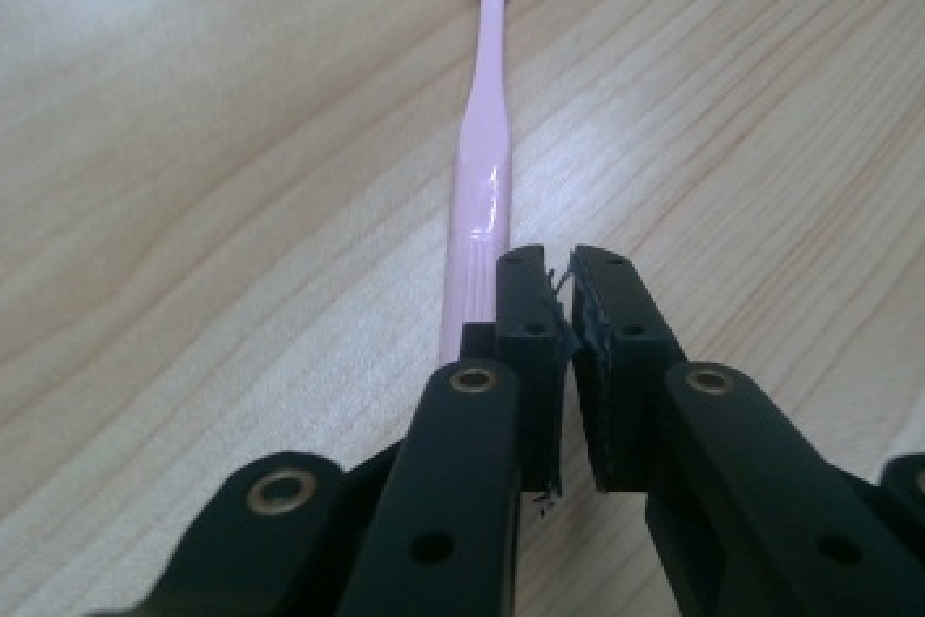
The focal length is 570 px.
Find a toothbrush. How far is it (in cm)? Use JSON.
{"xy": [482, 173], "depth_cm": 13.1}
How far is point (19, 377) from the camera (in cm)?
10.8
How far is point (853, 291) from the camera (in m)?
0.133
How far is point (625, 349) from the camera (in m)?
0.080
